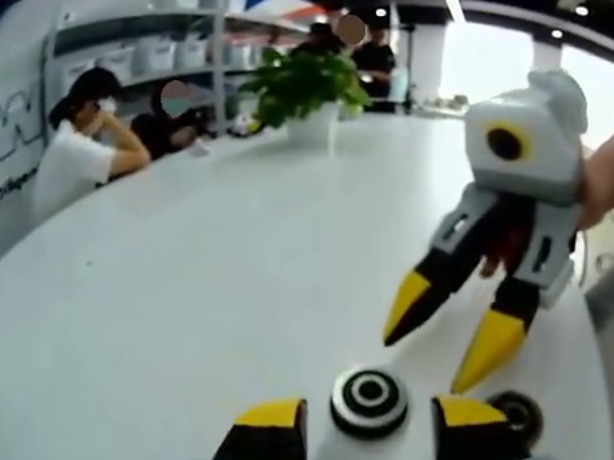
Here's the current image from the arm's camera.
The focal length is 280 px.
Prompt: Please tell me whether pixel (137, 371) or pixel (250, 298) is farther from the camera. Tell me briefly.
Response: It would be pixel (250, 298).

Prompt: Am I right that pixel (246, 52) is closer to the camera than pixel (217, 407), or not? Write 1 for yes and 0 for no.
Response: 0

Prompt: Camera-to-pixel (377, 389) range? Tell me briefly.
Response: It's about 13.1 cm away.

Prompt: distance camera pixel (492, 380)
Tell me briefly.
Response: Looks like 13.7 cm.

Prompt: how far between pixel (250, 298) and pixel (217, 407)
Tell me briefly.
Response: About 10.5 cm.

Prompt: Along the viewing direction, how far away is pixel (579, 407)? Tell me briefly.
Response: The camera is 9.3 cm from pixel (579, 407).

